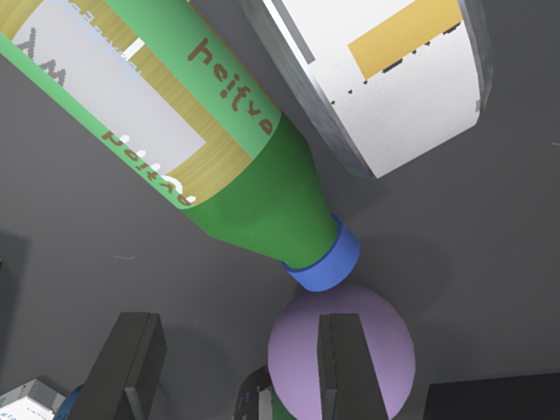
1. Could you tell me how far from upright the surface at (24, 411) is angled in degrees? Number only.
90
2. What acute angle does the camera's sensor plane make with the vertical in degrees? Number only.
57
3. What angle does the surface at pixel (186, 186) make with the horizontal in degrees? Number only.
18
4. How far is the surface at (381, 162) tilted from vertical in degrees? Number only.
53
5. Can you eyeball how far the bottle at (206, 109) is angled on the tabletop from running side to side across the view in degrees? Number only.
51
